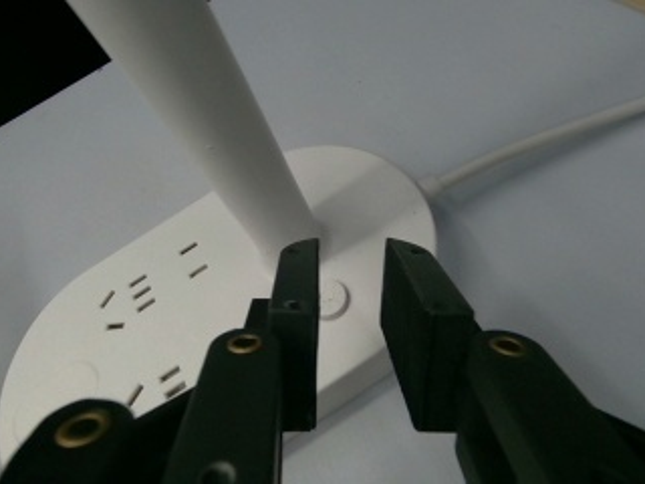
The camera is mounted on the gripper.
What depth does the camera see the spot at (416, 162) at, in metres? Maybe 0.211 metres.
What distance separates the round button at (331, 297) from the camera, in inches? 5.9 inches.
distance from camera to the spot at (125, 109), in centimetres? Roughly 29.2 centimetres from the viewpoint.
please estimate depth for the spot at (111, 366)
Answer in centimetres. Looks like 15.9 centimetres.
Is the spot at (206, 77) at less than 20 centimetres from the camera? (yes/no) yes
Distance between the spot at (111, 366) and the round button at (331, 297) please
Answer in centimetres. About 8.6 centimetres, straight-line.
